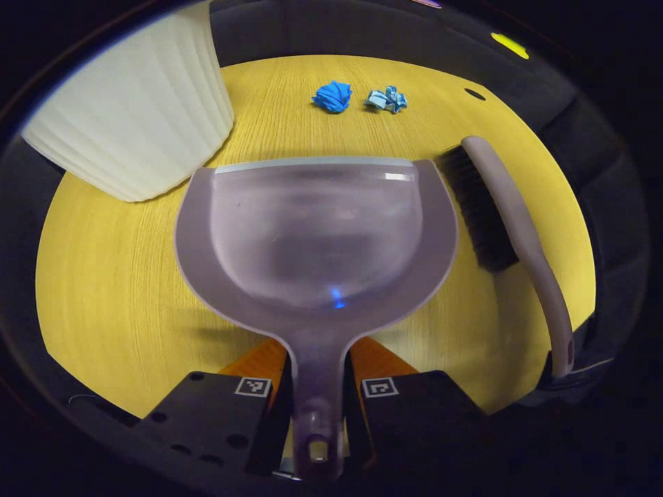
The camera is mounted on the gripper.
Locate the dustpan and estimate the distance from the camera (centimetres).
column 317, row 235, 16.5 cm
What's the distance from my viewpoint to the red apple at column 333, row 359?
no red apple in view
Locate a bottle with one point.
no bottle in view
